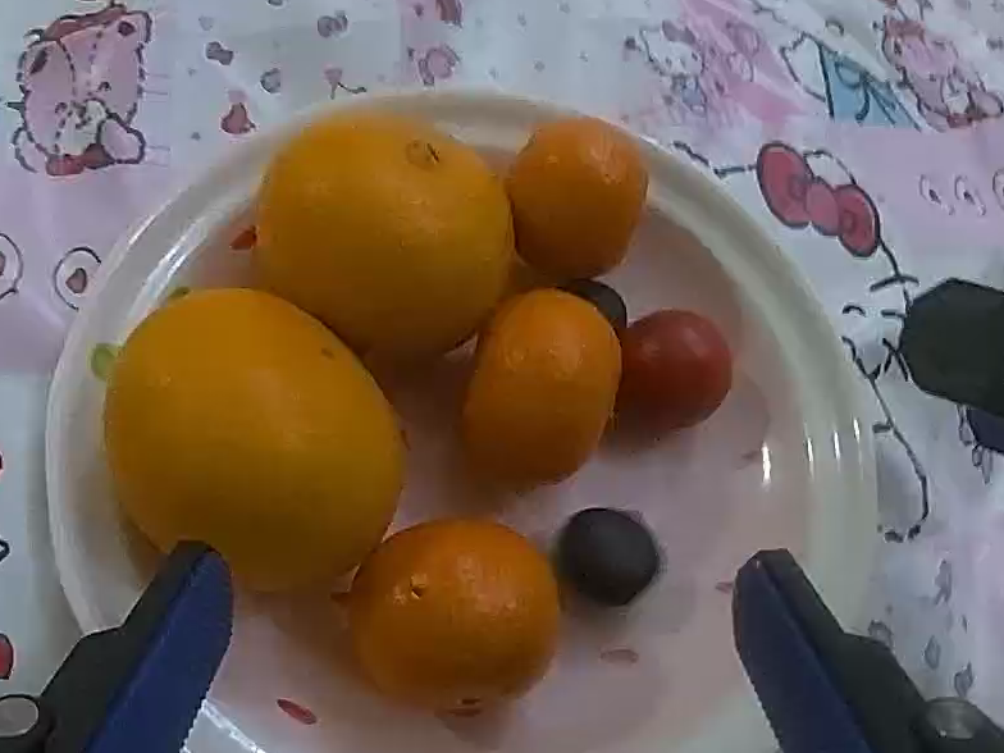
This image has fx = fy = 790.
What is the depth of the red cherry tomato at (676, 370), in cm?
19.8
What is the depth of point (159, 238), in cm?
18.0
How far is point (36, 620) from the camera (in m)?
0.148
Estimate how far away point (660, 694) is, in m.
0.170
